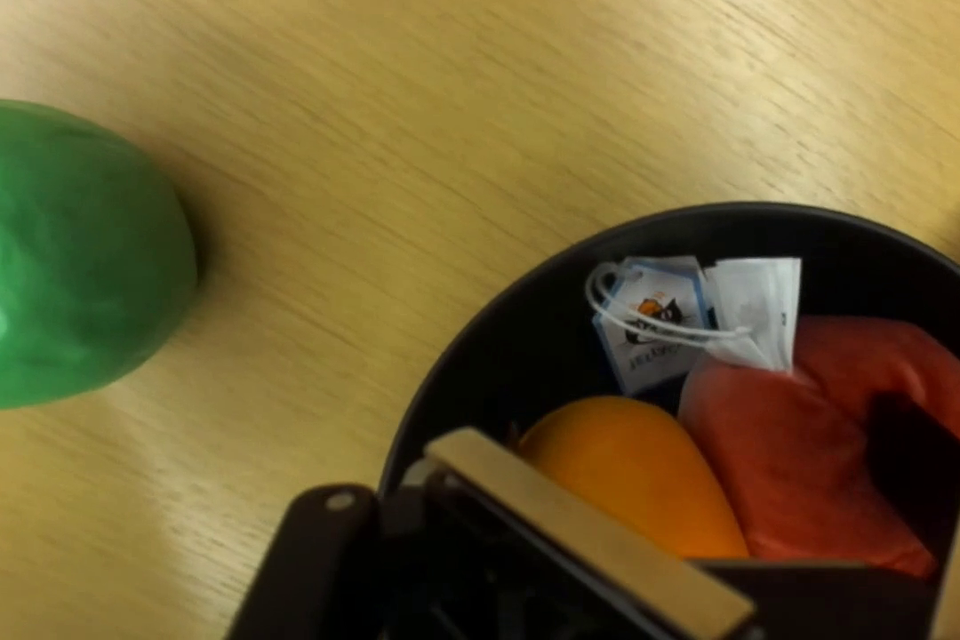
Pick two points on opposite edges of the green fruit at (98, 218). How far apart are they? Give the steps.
True size: about 6.5 cm
Edge pixels: (98, 126), (98, 387)
Size in pixels = 387 - 126 = 261 px
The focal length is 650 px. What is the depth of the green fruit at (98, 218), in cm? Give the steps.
Distance = focal length * true size / size in pixels = 650 * 6.5 / 261 = 16.2 cm
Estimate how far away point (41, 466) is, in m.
0.212
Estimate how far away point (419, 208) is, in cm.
20.3
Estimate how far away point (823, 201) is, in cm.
20.6
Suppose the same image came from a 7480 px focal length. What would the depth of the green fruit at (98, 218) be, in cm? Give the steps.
Distance = focal length * true size / size in pixels = 7480 * 6.5 / 261 = 186.3 cm
